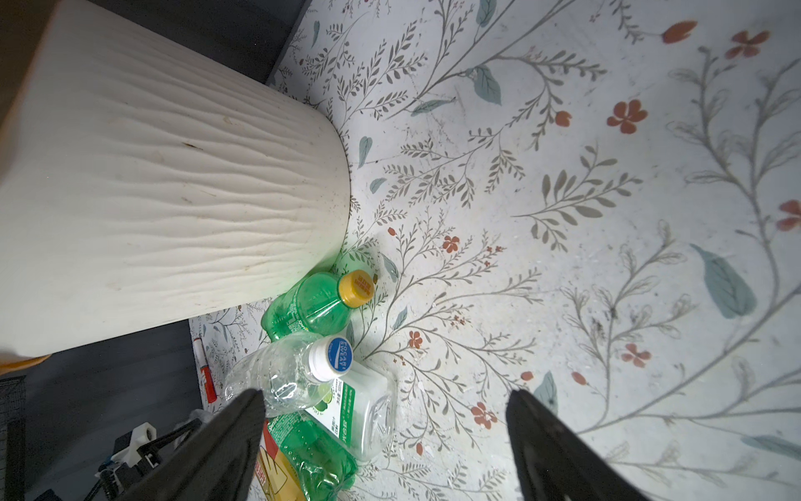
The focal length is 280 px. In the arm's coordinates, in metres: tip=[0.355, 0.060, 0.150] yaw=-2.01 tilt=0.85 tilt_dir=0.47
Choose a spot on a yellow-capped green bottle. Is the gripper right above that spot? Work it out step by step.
Yellow-capped green bottle: pixel (312, 304)
Spot straight below the gripper: (515, 322)
Error right in the image ≈ -0.170 m
Error up in the image ≈ -0.001 m
Image right, in the arm's axes = (cos(yaw), sin(yaw)) = (cos(-2.01), sin(-2.01)) = (-0.425, -0.905)
Image up, in the arm's axes = (-sin(yaw), cos(yaw)) = (0.905, -0.425)
Move = error right × image right + error up × image up = -0.170 × (-0.425, -0.905) + (-0.001) × (0.905, -0.425) = (0.071, 0.154) m
Target = tip + move = (0.355, 0.060) + (0.071, 0.154) = (0.426, 0.214) m
Length of the move = √(0.071² + 0.154²) = 0.170 m
Lined up (within 0.02 m)? 0.170 ≥ 0.02, so no
